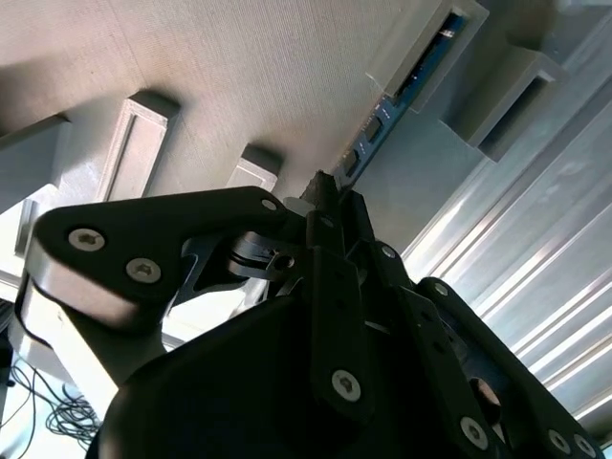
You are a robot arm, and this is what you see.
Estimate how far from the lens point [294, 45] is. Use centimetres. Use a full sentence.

The range from the camera to point [294, 45] is 14.0 cm.

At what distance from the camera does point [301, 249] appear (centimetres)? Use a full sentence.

Point [301, 249] has a depth from the camera of 11.1 cm.

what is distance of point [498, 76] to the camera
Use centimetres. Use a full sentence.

The distance between the lens and point [498, 76] is 13.3 cm.

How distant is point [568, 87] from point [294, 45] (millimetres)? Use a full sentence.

In the real scene, point [294, 45] and point [568, 87] are separated by 110 mm, point to point.

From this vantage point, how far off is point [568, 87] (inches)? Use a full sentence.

The estimated depth of point [568, 87] from the camera is 5.9 in.

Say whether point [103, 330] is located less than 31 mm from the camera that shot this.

no

